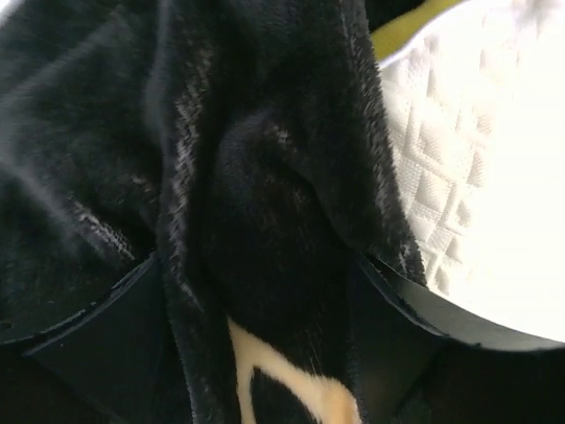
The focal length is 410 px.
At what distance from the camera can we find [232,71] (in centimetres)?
12.1

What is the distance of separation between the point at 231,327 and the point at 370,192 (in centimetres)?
6.0

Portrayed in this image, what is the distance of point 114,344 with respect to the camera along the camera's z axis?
8.9 centimetres

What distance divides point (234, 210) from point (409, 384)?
2.72 inches

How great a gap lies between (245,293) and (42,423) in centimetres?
6.8

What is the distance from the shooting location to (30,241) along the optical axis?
0.136 metres

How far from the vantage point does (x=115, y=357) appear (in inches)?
3.53

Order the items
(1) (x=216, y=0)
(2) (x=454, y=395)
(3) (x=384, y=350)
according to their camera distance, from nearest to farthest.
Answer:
(2) (x=454, y=395), (3) (x=384, y=350), (1) (x=216, y=0)

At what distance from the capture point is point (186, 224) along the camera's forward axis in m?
0.120

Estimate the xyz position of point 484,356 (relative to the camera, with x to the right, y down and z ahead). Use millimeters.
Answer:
(23, 17, 48)

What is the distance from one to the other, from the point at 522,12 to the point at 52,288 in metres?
0.179

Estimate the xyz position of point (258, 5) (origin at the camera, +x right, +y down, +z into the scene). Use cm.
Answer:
(-0.7, -6.1, 11.9)

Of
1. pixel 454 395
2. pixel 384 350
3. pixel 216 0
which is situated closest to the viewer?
pixel 454 395

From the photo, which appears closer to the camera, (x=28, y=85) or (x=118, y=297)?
(x=118, y=297)

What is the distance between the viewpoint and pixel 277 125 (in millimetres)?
121

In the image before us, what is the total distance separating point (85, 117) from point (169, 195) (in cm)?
4.0

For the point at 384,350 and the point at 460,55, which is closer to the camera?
the point at 384,350

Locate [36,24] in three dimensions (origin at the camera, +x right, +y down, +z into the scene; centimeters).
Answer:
(-8.2, -6.2, 13.3)

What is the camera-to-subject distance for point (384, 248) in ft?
0.403

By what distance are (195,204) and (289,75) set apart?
0.047 meters

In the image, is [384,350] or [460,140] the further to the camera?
[460,140]

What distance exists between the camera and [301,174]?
0.123m

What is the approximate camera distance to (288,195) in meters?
0.123
